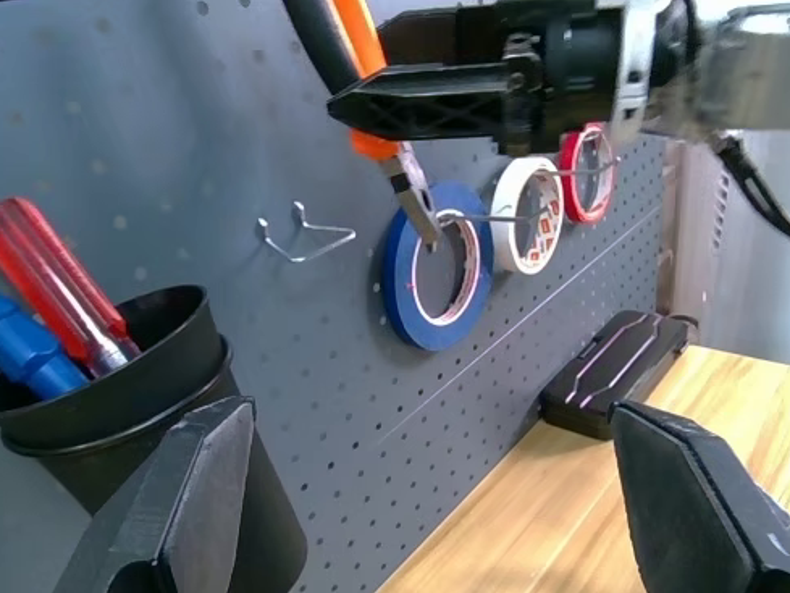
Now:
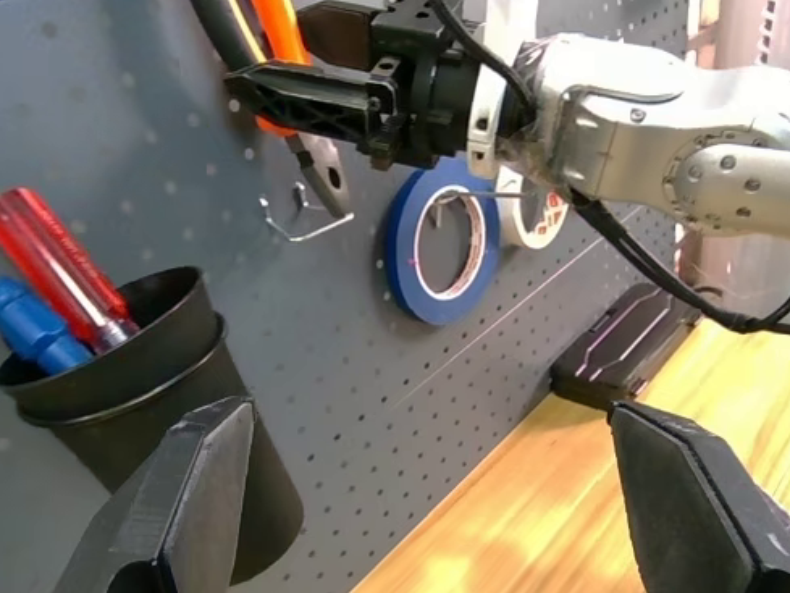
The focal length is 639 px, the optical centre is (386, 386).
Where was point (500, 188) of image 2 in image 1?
[495, 212]
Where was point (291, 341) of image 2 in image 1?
[287, 366]
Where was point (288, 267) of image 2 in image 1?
[285, 289]
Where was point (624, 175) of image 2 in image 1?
moved
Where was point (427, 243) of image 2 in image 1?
[423, 267]
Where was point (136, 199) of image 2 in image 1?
[132, 216]
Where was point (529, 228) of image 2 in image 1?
[522, 253]
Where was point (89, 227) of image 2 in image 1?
[80, 243]
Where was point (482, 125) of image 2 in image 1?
moved
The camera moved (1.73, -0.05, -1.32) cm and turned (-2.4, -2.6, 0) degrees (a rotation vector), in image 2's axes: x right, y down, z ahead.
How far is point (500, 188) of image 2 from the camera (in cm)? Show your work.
In image 1: (495, 212)
Lens distortion: small
Without the rotation = (495, 212) rotated by (2.4, 2.6, 0) degrees = (527, 181)
Shift in x = 527 - 500 = 27 px
Pixels from centre = 527 - 386 = 141 px
Depth = (focal length × move right - pixels from centre × move ahead) / shift = (639 × 1.73 - 141 × (-1.32)) / 27 = (1105.47 - (-186.12)) / 27 = 1291.59 / 27 = 47.8 cm
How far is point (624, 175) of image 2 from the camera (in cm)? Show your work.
In image 1: it moved, so can't triangulate
Estimated depth ≈ 25.8 cm
